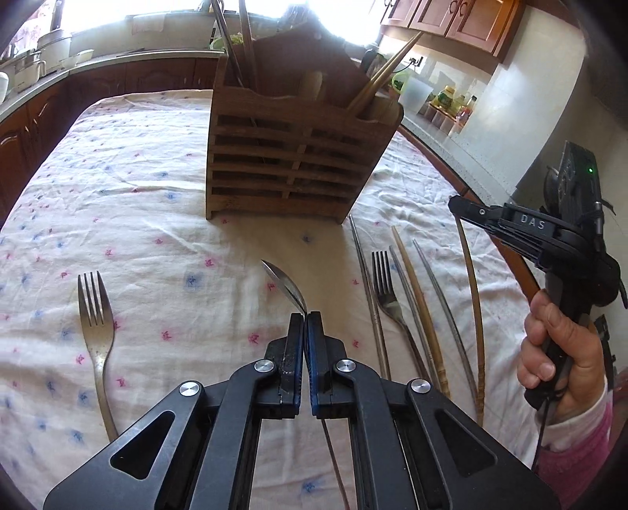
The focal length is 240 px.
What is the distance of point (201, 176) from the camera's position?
9.18 inches

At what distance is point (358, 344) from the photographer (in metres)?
0.170

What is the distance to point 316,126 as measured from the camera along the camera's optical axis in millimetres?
158

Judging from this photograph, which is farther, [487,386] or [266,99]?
[487,386]

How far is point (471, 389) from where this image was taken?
166 millimetres

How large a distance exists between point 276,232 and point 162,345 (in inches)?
5.30

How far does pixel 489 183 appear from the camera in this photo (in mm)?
536

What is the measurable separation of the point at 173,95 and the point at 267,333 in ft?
1.527

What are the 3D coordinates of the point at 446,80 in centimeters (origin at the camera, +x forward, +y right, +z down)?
(90.8, 81.2, -99.9)

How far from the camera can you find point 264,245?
20.1 cm

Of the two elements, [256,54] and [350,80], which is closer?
[256,54]

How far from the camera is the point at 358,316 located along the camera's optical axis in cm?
18.6

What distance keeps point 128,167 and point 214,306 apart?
0.201 m

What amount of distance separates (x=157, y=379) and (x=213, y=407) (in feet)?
0.264

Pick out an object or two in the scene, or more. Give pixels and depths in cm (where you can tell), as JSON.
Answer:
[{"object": "worktop", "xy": [157, 220], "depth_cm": 18.1}, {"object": "wooden holder", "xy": [298, 157], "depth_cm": 17.7}, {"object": "spoon", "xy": [285, 285]}]

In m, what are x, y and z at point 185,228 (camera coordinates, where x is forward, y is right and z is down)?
(0.186, -0.098, -0.024)

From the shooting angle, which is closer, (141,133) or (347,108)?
(347,108)

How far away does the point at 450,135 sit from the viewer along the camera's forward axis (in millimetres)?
808
